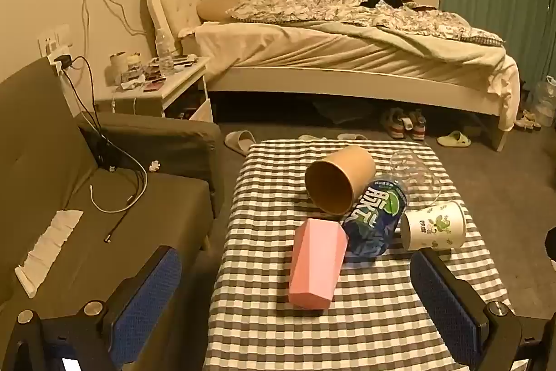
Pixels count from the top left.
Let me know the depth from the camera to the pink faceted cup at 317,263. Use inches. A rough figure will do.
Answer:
Roughly 12 in from the viewpoint.
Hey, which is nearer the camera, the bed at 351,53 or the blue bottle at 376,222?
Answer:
The nearer one is the blue bottle.
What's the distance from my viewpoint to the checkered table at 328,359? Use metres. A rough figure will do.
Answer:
I'd estimate 0.25 m.
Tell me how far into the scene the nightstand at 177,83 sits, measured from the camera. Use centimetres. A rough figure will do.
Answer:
103 cm, roughly.
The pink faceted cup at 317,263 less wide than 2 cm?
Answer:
No
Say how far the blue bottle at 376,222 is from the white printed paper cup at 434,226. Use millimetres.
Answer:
About 85 mm.
